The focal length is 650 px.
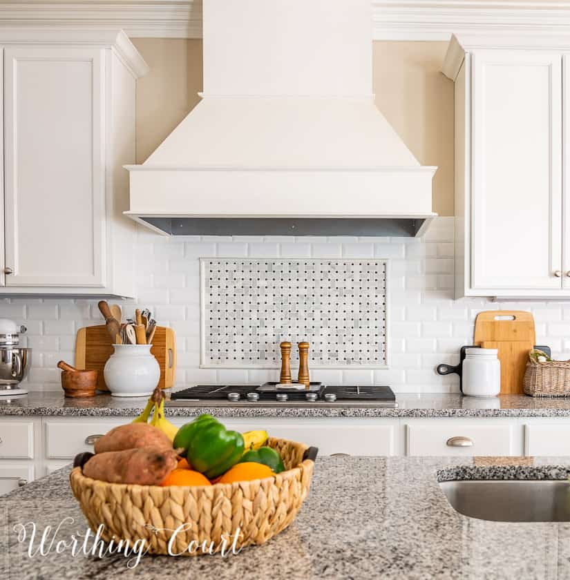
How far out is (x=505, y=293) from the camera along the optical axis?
2867mm

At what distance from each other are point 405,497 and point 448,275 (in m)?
2.17

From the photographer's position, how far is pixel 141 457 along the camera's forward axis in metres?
0.84

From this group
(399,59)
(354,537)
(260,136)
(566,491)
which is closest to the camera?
(354,537)

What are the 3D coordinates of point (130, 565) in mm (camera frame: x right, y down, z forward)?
(-203, 362, 854)

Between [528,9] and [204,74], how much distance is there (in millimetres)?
1564

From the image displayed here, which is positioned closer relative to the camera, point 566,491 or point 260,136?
point 566,491

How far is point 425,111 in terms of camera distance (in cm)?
326

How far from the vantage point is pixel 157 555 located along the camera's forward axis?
89 centimetres

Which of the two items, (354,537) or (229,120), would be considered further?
(229,120)

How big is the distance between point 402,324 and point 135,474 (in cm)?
251

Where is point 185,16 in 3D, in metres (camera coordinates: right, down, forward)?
(-0.49, -1.36, 3.23)

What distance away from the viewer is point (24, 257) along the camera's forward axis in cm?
288

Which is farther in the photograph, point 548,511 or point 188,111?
point 188,111

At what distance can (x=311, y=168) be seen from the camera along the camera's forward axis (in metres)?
2.68

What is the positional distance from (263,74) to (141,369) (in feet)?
4.70

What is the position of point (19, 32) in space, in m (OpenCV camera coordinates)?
(-1.17, -1.13, 2.85)

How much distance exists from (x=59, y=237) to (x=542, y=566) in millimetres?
2497

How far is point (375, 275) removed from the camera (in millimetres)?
3234

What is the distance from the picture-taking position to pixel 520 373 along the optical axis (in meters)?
3.16

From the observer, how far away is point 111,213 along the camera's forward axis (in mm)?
2902

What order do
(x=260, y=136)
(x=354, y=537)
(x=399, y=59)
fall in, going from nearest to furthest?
(x=354, y=537)
(x=260, y=136)
(x=399, y=59)

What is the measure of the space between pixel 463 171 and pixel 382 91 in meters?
0.64
